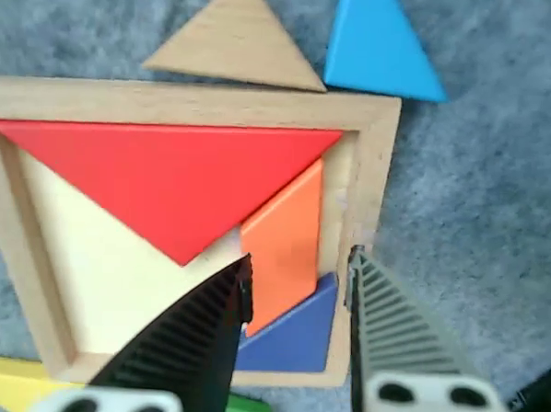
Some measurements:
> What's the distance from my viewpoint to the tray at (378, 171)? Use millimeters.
121 millimeters.
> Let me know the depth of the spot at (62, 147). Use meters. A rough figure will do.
Looks like 0.11 meters.
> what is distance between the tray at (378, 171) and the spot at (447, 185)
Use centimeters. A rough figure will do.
About 3 centimeters apart.
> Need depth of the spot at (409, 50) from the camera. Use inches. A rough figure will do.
That's 4 inches.
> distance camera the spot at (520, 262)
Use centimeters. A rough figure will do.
15 centimeters or so.
